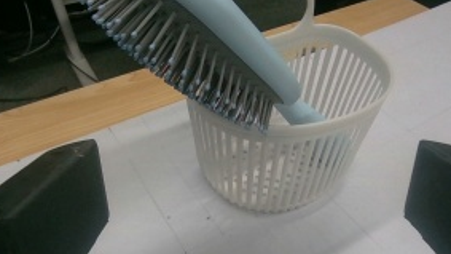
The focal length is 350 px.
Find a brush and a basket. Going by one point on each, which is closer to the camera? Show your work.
Brush: at (180, 27), depth ≈ 13.2 cm
Basket: at (270, 170), depth ≈ 22.9 cm
Depths: 13.2 < 22.9
Closer to the camera: brush
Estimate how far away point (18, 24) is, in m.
1.440
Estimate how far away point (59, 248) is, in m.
0.072
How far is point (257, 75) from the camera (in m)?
0.159
